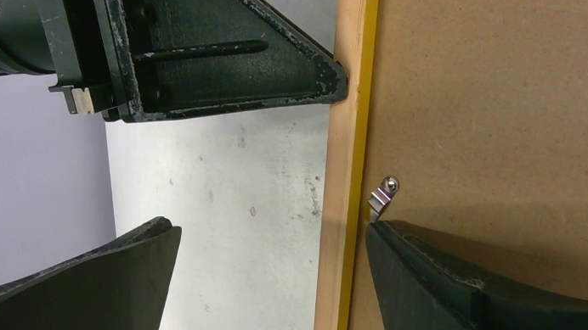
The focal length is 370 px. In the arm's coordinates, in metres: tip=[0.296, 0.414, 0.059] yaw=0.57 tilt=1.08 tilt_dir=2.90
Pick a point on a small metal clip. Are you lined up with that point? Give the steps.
Small metal clip: at (387, 189)
Where the gripper would land if it went straight down: (319, 214)
Gap right in the image ≈ 0.029 m
Gap up in the image ≈ 0.015 m
Image right, in the arm's axes = (cos(yaw), sin(yaw)) = (cos(0.57), sin(0.57)) = (0.842, 0.540)
Image up, in the arm's axes = (-sin(yaw), cos(yaw)) = (-0.540, 0.842)
Move = gap right × image right + gap up × image up = 0.029 × (0.842, 0.540) + 0.015 × (-0.540, 0.842) = (0.016, 0.028) m
New position = tip + move = (0.296, 0.414) + (0.016, 0.028) = (0.312, 0.442) m
Distance to move = √(0.016² + 0.028²) = 0.032 m
Lined up (within 0.02 m)? 0.032 ≥ 0.02, so no
